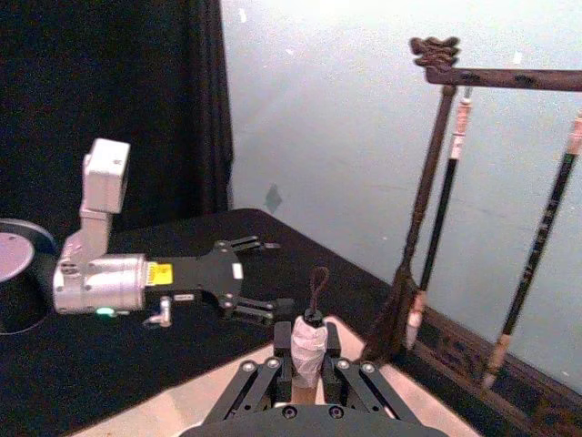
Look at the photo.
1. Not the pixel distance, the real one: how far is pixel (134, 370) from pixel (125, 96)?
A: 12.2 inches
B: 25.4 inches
B
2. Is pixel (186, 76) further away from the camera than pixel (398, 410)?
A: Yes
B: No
A
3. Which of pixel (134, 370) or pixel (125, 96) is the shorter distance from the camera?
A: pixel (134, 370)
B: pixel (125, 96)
A
